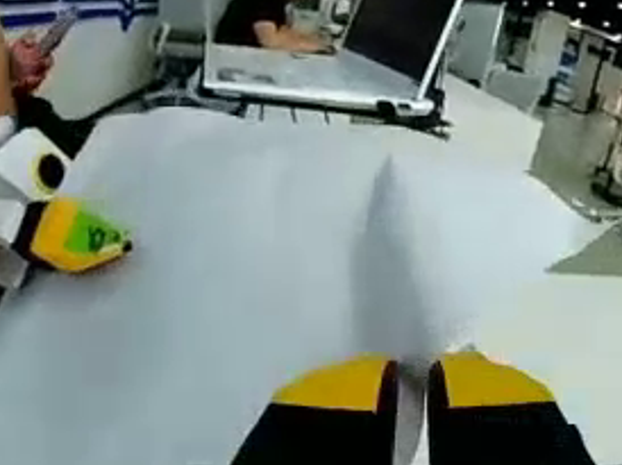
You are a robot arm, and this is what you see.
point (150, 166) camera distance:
23.6 cm
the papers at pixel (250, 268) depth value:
18.0 cm
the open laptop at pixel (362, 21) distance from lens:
73.0 cm
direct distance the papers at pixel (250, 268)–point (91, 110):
323.1 cm
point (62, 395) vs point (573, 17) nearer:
point (62, 395)
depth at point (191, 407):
16.4 cm
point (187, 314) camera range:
18.2 cm
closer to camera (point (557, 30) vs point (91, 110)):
point (91, 110)
